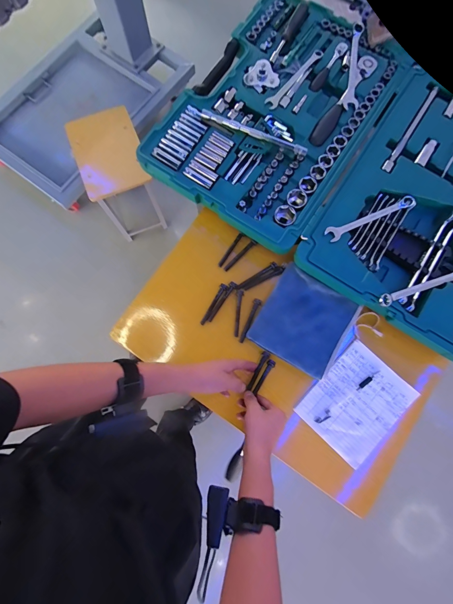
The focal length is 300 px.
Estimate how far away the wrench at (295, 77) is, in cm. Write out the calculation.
Edges: (269, 107), (323, 54)
True size parallel to the image plane: about 16.0 cm
Size in the image = sqrt((323 - 269)^2 + (107 - 54)^2) = 76 px
Depth = focal length * true size / size in the image = 300 * 16.0 / 76 = 63.2 cm
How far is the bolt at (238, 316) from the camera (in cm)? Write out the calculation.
Edges: (239, 288), (237, 337)
True size parallel to the image plane: about 10.0 cm
Size in the image = sqrt((239 - 237)^2 + (337 - 288)^2) = 49 px
Depth = focal length * true size / size in the image = 300 * 10.0 / 49 = 61.2 cm
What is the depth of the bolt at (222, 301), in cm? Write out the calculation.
Edges: (236, 283), (208, 320)
True size parallel to the image plane: about 9.3 cm
Size in the image = sqrt((236 - 208)^2 + (320 - 283)^2) = 46 px
Depth = focal length * true size / size in the image = 300 * 9.3 / 46 = 60.7 cm
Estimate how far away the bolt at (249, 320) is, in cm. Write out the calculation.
Edges: (259, 299), (242, 343)
True size parallel to the image plane: about 9.4 cm
Size in the image = sqrt((259 - 242)^2 + (343 - 299)^2) = 47 px
Depth = focal length * true size / size in the image = 300 * 9.4 / 47 = 60.0 cm
